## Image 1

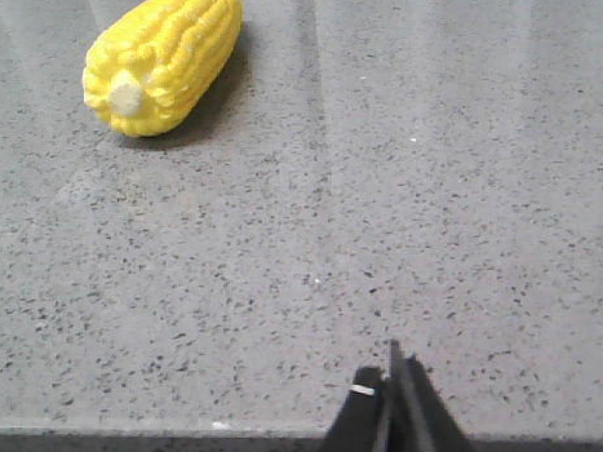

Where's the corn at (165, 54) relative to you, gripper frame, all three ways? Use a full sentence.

The three-part move needed to put the fingertips on the corn at (165, 54) is 3.8 in to the left, 1.9 in up and 7.5 in forward.

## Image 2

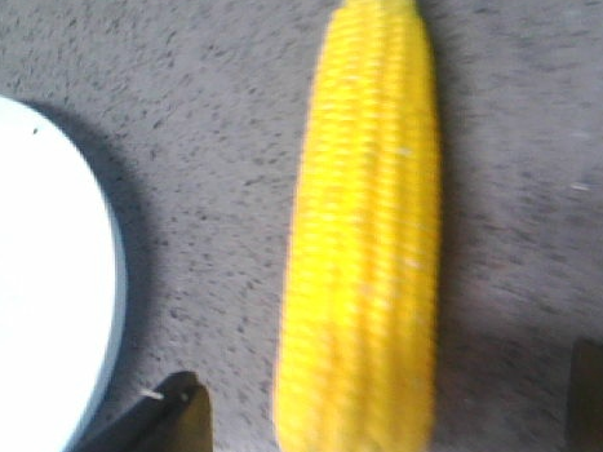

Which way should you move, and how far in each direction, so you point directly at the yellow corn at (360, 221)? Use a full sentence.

The gripper is lined up with the yellow corn at (360, 221) once it moves 0.4 in to the left and 0.4 in up.

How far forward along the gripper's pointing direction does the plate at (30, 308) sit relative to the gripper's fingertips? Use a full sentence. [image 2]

For the fingertips to be even with the plate at (30, 308), the arm must advance 5.2 in.

